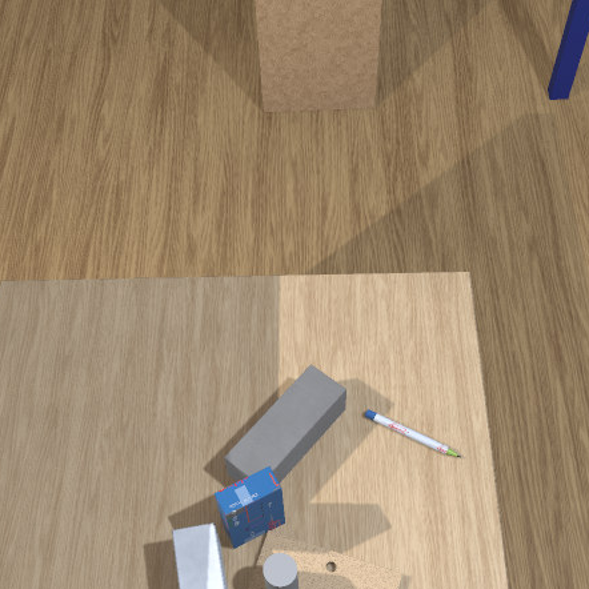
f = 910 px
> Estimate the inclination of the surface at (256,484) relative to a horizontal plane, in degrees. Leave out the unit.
0
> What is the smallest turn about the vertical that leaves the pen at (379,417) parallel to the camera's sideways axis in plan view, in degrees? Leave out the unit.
28
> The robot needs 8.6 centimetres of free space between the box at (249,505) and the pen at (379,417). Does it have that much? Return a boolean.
True
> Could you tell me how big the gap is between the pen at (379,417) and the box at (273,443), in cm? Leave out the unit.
2.6
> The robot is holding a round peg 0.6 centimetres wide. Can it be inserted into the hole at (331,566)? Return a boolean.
True
